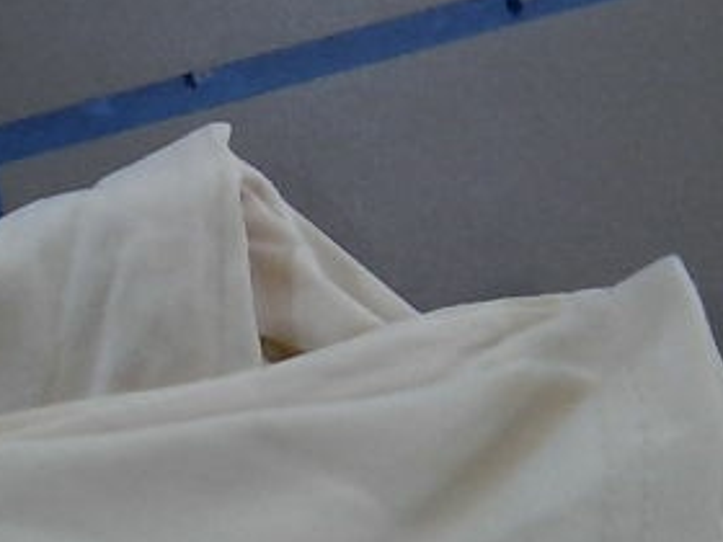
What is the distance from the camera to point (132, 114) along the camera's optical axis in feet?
0.873

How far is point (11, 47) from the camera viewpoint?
27.2 cm

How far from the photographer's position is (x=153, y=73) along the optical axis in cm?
27.1

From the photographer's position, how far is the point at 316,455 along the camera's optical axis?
0.679 feet

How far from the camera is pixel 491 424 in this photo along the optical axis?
0.212m

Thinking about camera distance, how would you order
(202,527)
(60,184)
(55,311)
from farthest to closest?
(60,184)
(55,311)
(202,527)

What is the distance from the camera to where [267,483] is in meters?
0.204

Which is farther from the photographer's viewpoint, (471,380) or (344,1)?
(344,1)

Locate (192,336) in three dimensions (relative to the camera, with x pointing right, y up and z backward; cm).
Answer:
(-3.3, -1.3, -22.9)

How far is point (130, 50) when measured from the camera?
274mm

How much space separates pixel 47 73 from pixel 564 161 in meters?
0.115

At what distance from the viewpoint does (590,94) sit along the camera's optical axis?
0.276 m

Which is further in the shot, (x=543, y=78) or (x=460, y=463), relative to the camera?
(x=543, y=78)

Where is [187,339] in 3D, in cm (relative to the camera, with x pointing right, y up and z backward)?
(-3.4, -1.3, -22.9)

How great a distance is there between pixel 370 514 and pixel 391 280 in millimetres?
62

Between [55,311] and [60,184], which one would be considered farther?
[60,184]

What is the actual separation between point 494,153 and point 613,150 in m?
0.025

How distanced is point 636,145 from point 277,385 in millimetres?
102

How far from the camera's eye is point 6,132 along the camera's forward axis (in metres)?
0.262

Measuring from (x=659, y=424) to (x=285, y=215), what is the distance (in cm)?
8.3

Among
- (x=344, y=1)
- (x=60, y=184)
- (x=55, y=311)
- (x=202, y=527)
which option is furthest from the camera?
(x=344, y=1)

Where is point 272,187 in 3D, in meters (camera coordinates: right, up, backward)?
(-0.019, 0.017, -0.253)

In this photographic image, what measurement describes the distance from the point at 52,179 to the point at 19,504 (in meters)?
0.087
